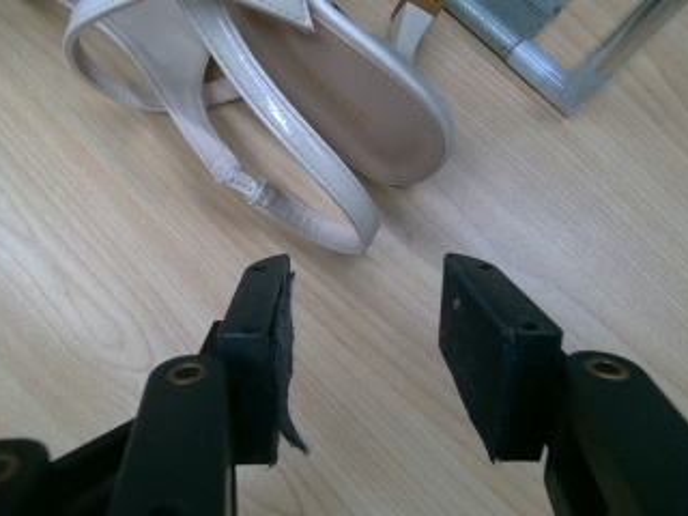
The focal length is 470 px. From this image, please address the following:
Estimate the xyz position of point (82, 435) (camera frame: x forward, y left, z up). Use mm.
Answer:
(165, 94, -64)

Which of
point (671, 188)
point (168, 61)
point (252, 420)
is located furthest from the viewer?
point (671, 188)

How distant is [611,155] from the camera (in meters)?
0.195

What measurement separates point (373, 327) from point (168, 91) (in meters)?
0.116

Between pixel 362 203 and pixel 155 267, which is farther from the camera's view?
pixel 155 267

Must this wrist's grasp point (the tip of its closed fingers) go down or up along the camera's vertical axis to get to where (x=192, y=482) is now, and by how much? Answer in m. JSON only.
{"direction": "down", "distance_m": 0.018}

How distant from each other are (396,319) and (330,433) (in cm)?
4.9

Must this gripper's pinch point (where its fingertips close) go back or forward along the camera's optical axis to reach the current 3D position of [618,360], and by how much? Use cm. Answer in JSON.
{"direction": "back", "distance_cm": 4.1}

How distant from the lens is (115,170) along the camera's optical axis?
0.592ft

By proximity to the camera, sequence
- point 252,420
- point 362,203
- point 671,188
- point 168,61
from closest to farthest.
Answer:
1. point 252,420
2. point 362,203
3. point 168,61
4. point 671,188

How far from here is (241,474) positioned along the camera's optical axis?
0.167 meters

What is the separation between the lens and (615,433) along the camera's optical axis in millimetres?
57

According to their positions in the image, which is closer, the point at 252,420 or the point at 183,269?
the point at 252,420

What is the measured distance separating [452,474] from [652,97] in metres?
0.175

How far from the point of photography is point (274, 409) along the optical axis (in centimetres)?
7.6

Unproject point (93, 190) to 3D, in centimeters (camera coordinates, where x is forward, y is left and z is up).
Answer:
(17.9, 9.8, 2.6)

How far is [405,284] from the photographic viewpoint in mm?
181

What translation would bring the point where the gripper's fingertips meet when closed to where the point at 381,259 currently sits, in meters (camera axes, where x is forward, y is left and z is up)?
(0.069, -0.009, 0.006)

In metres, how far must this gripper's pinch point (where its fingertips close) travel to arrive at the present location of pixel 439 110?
0.067

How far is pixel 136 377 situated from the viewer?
0.169 metres

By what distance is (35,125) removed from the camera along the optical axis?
7.12 inches

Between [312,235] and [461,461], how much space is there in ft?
0.327

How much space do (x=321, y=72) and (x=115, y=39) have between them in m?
0.088

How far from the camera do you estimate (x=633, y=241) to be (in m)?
0.190

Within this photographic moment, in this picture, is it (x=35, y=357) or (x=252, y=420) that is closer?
(x=252, y=420)

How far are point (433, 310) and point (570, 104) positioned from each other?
10.0 centimetres

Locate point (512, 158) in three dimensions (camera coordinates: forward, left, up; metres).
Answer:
(0.192, -0.069, 0.041)
